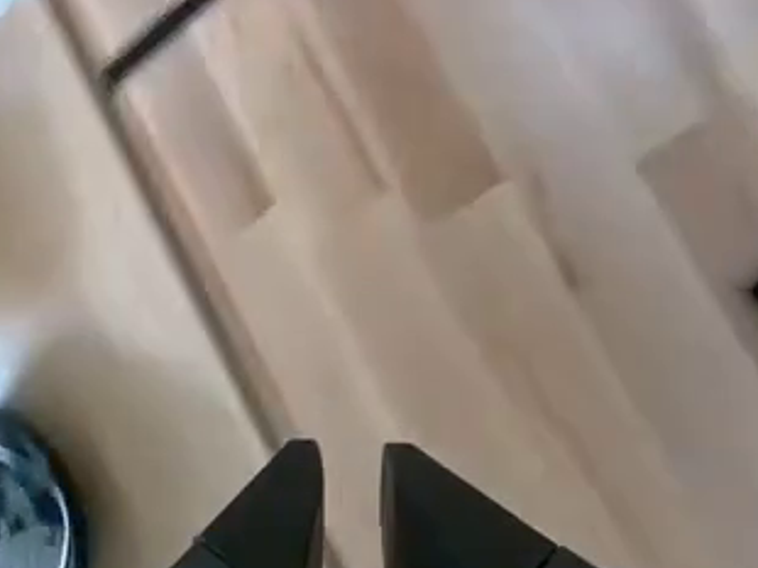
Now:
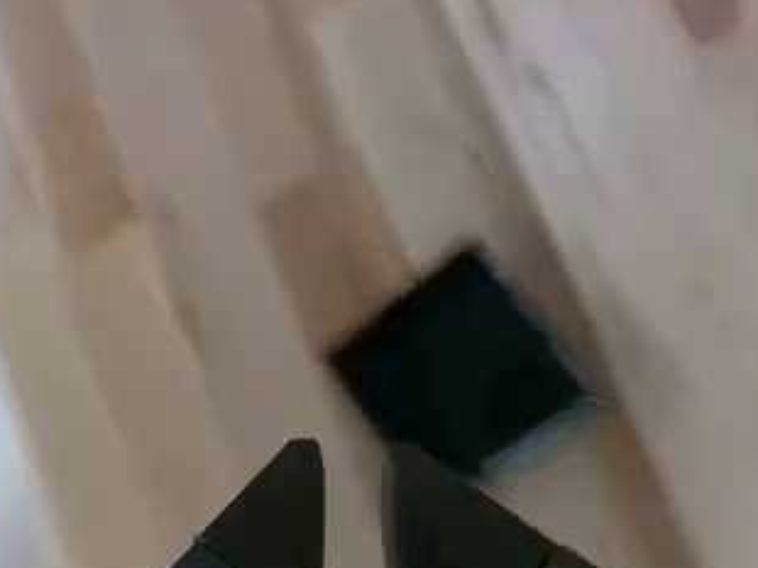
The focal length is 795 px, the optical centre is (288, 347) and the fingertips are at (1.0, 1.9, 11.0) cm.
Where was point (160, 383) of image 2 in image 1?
[541, 335]
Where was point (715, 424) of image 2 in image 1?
out of view
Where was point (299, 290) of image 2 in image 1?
[692, 233]
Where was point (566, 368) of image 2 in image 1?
out of view
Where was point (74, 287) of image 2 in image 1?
[433, 255]
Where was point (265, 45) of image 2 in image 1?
out of view
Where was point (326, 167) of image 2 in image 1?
[715, 114]
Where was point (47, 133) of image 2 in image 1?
[386, 106]
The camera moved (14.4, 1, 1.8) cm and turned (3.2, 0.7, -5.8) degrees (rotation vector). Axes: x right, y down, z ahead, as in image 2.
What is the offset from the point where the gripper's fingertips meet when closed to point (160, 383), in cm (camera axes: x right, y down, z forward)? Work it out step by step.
Match in image 1: (541, 335)
Lens distortion: small
Without the rotation = (541, 335) rotated by (-3.2, -0.7, 5.8) degrees = (528, 404)
Disparity in x = 528 - 160 = 368 px
Pixels from centre = 528 - 288 = 240 px
Depth = (focal length × move right - pixels from centre × move ahead) / disparity = (795 × 14.4 - 240 × 1.8) / 368 = (11448 - 432) / 368 = 11016 / 368 = 29.9 cm
Right of the camera = (x - centre x) × depth / focal length = (160 - 288) × 29.9 / 795 = -4.8 cm
Down from the camera = (y - centre y) × depth / focal length = (383 - 347) × 29.9 / 795 = 1.4 cm
Offset = (right, down, depth) - fingertips = (-4.8, 1.4, 29.9) - (1.0, 1.9, 11.0) = (-5.8, -0.5, 18.9) cm
Is that point where the fingertips would close? no
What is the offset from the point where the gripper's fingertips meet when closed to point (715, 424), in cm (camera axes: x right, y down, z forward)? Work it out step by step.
Match in image 1: out of view, so can't triangulate
Depth ≈ 22.2 cm
Right of the camera = (x - centre x) × depth / focal length = (715 - 288) × 22.2 / 795 = 11.9 cm
Down from the camera = (y - centre y) × depth / focal length = (424 - 347) × 22.2 / 795 = 2.2 cm
Offset = (right, down, depth) - fingertips = (11.9, 2.2, 22.2) - (1.0, 1.9, 11.0) = (10.9, 0.3, 11.2) cm
Is that point where the fingertips would close? no
